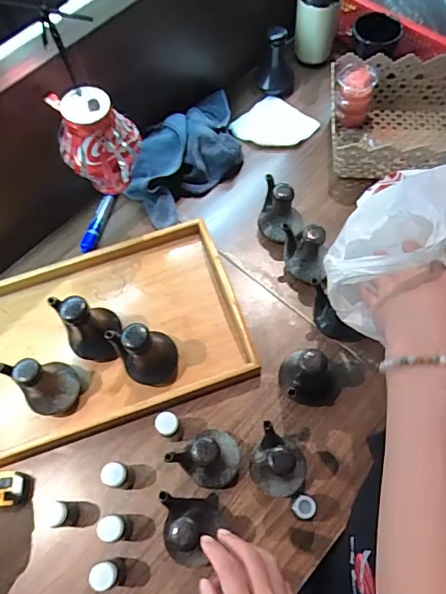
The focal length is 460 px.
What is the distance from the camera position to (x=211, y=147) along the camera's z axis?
702 mm

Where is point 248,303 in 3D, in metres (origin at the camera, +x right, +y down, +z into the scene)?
(0.037, 0.010, 0.657)

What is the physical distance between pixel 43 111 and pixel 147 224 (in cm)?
21.2

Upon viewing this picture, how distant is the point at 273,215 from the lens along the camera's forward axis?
25.99 inches

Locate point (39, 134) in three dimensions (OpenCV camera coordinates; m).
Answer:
(-0.241, -0.214, 0.601)

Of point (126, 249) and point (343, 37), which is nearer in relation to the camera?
point (126, 249)

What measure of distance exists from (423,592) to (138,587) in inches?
13.43

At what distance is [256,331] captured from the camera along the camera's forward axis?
64.1 cm

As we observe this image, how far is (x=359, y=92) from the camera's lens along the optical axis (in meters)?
0.718

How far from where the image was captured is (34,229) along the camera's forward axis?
2.247ft

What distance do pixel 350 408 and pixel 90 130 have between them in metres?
0.461

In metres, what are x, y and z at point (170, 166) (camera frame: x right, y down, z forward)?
(-0.081, -0.200, 0.704)

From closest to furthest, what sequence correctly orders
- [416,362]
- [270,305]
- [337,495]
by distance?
[416,362] < [337,495] < [270,305]

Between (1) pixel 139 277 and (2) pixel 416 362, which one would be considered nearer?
(2) pixel 416 362

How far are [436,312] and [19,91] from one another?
0.524 metres

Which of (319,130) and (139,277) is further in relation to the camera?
(319,130)

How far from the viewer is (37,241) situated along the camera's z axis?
694 mm

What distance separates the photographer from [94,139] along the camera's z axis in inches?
20.62

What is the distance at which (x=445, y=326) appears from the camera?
36.0 centimetres

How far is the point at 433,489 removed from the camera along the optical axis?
0.326 m

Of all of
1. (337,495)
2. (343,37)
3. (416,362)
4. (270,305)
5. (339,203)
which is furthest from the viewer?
(343,37)

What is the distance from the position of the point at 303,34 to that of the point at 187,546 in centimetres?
81.2

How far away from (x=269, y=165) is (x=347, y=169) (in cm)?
12.6
